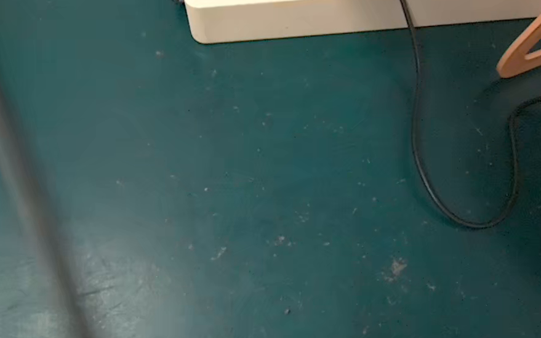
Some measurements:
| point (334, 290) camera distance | 8.4 inches |
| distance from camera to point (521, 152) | 10.0 inches |
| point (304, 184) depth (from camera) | 9.5 inches |
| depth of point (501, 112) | 10.5 inches |
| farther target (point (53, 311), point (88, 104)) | point (88, 104) |
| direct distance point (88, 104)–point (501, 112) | 10.1 inches |
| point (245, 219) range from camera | 9.0 inches |
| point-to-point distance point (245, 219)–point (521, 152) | 6.5 inches |
